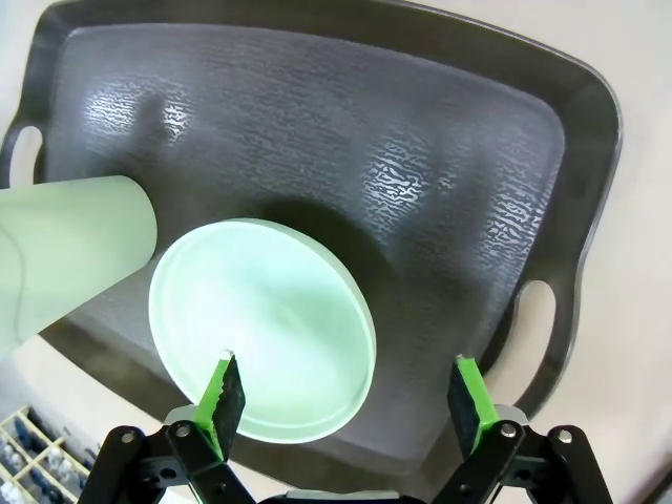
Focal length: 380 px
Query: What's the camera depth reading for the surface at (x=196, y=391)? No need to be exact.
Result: ~185 mm
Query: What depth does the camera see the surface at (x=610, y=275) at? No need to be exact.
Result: ~168 mm
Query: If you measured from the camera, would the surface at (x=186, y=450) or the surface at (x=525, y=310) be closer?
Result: the surface at (x=186, y=450)
